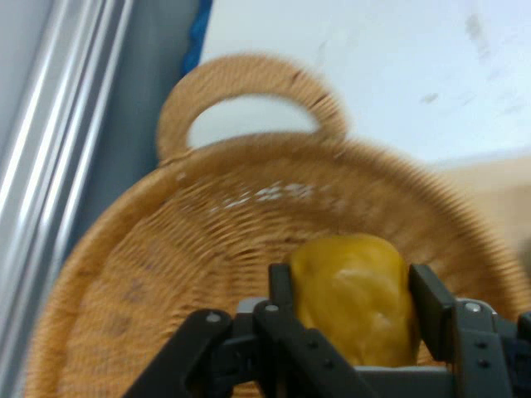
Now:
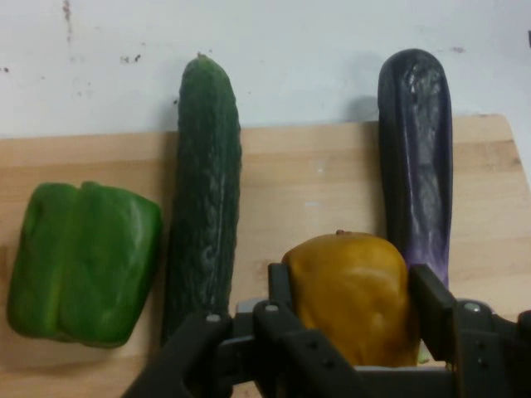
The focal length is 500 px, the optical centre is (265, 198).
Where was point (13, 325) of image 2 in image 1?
out of view
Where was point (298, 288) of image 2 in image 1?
moved
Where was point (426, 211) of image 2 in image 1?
out of view
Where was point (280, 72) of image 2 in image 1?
out of view
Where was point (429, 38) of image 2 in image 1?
out of view
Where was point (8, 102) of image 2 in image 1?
[445, 130]
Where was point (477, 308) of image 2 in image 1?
on the gripper
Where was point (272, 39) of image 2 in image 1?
out of view
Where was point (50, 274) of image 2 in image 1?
out of view
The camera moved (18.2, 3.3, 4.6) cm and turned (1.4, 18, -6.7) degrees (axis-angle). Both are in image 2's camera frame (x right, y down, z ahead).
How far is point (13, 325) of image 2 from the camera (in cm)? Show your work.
In image 1: out of view, so can't triangulate
Estimated depth ≈ 23.3 cm
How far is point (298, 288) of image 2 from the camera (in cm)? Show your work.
In image 1: it moved, so can't triangulate
Estimated depth ≈ 16.8 cm
